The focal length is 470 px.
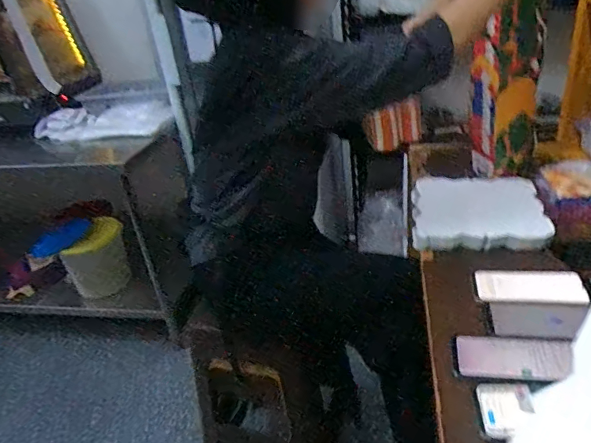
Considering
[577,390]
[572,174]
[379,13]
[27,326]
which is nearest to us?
[577,390]

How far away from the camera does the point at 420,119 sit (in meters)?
1.827

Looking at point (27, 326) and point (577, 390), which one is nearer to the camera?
point (577, 390)

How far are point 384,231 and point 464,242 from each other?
0.948m

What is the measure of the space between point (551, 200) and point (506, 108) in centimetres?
21.0

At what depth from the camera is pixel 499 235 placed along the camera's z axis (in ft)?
2.760

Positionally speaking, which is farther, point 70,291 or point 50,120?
point 70,291

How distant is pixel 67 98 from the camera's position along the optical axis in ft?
6.047

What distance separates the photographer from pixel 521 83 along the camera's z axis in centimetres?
93.2

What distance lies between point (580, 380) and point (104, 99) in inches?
71.79

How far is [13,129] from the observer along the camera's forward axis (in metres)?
1.887

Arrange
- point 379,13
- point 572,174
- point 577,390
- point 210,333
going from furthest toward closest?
point 379,13
point 210,333
point 572,174
point 577,390

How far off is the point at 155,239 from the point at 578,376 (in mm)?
1551

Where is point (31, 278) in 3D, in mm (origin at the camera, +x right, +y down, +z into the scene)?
(-1041, 223, 1874)

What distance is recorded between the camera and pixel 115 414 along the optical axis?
5.145ft

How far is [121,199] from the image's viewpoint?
1870mm

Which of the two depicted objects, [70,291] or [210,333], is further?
[70,291]

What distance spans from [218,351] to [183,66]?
0.994 meters

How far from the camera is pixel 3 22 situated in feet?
5.394

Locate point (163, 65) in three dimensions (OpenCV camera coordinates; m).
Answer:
(-0.437, -0.520, 1.568)

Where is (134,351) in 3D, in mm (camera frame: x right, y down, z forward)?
(-585, 473, 1718)

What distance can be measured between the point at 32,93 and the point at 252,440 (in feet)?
4.547

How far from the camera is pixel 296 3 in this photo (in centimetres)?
172.0
